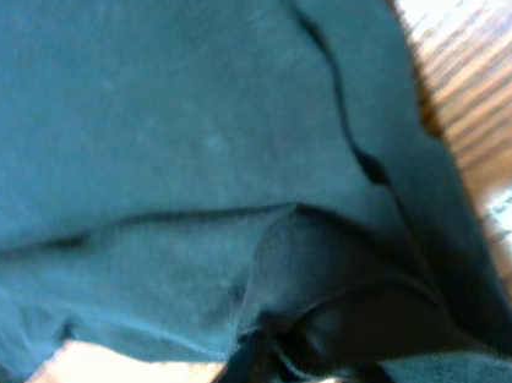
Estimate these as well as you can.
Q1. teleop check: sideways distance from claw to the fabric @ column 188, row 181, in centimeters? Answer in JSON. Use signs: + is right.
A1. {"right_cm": -3}

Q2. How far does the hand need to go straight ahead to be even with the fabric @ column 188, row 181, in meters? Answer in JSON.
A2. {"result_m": 0.04}

